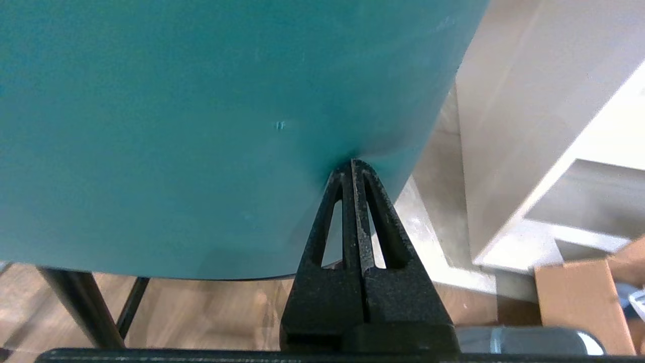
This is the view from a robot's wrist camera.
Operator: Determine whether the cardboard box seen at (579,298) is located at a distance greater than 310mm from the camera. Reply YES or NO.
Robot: YES
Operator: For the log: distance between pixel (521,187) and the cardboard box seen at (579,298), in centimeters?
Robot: 24.2cm
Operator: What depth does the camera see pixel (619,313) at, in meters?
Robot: 0.571m
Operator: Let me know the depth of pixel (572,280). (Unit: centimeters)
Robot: 65.7cm
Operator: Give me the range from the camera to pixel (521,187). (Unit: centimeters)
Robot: 64.9cm
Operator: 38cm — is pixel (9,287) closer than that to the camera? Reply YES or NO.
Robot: NO
